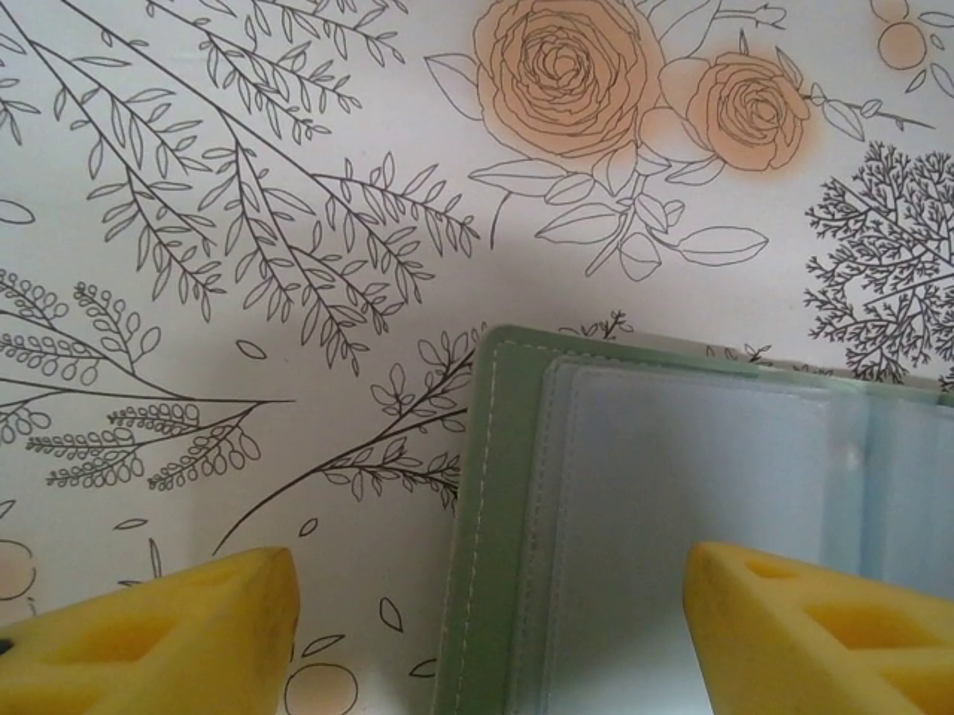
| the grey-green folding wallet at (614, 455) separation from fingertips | 3 cm |
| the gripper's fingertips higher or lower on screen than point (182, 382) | lower |
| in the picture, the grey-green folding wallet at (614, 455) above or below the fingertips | above |
